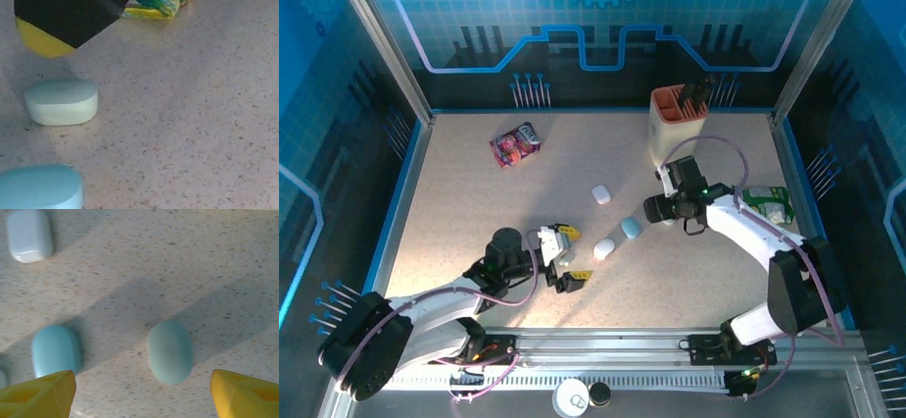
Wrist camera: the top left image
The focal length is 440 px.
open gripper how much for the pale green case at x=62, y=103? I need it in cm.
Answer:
3.9 cm
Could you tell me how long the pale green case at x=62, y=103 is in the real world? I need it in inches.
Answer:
2.2 in
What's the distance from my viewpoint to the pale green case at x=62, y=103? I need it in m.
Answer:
0.344 m
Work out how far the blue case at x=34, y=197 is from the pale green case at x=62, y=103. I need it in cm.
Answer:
10.3 cm
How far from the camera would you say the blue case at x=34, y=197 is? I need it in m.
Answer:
0.264 m
